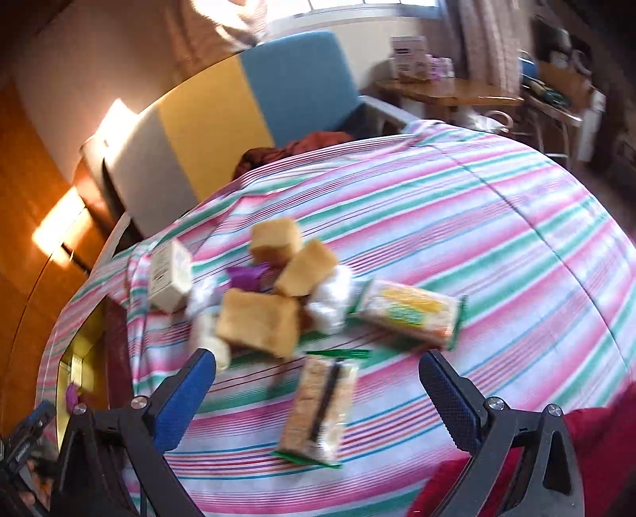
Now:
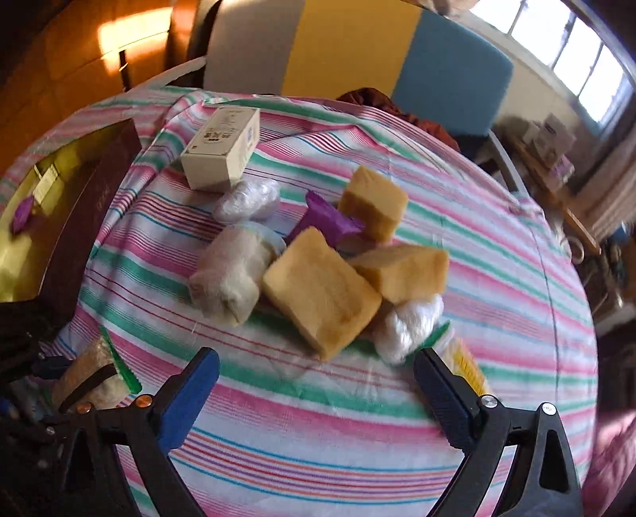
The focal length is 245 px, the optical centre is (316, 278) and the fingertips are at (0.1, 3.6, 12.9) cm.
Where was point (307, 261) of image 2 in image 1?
[238, 310]
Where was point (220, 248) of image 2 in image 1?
[192, 335]
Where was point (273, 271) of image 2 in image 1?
[220, 328]
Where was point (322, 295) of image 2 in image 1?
[254, 322]
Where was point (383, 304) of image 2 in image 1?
[301, 300]
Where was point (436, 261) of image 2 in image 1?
[314, 250]
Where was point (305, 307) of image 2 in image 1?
[250, 335]
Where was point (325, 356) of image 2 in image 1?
[281, 356]
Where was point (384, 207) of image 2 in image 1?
[277, 241]
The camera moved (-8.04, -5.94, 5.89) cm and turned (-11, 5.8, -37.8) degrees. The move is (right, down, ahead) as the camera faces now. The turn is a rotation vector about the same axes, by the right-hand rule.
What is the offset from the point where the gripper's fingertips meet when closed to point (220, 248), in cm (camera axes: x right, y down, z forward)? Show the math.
In image 1: (192, 335)
Lens distortion: too large to triangulate
Depth: about 15.0 cm
Right of the camera: about -6.3 cm
Down from the camera: about -2.0 cm
Offset = (right, down, depth) - fingertips = (-6.3, -2.0, 15.0) - (0.1, 3.6, 12.9) = (-6.4, -5.6, 2.1) cm
Between the fingers? no
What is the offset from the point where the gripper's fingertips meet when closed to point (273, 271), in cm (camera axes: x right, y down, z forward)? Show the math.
In image 1: (220, 328)
Lens distortion: too large to triangulate
Depth: about 14.5 cm
Right of the camera = (x - centre x) * depth / focal length = (273 - 316) * 14.5 / 245 = -2.5 cm
Down from the camera = (y - centre y) * depth / focal length = (271 - 278) * 14.5 / 245 = -0.4 cm
Offset = (right, down, depth) - fingertips = (-2.5, -0.4, 14.5) - (0.1, 3.6, 12.9) = (-2.6, -4.0, 1.6) cm
Between the fingers? no
